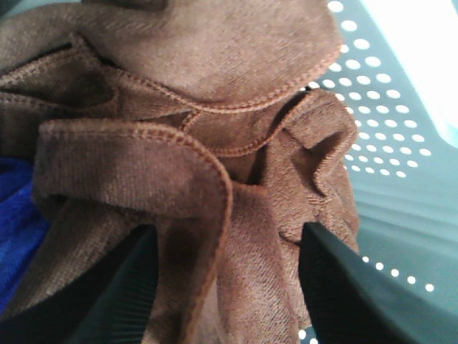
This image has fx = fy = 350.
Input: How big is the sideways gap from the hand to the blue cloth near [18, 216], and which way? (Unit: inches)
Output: 2.6 in to the left, more or less.
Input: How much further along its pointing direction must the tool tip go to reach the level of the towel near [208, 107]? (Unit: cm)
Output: It's 4.1 cm.
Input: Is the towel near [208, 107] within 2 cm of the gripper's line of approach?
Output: Nope
